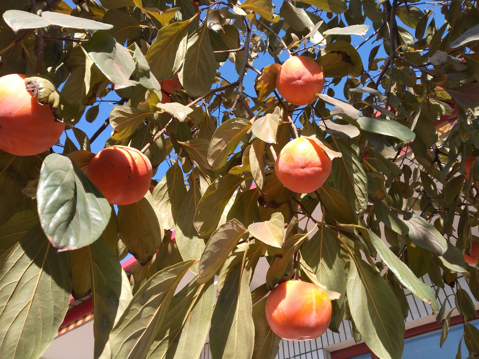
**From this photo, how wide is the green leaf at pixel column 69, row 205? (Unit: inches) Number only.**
2

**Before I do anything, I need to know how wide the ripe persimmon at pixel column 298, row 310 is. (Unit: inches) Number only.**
3

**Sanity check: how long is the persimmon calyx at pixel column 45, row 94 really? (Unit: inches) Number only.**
2

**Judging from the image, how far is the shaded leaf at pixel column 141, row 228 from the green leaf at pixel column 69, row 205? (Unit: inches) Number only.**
7

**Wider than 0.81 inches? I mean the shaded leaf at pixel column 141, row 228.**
Yes.

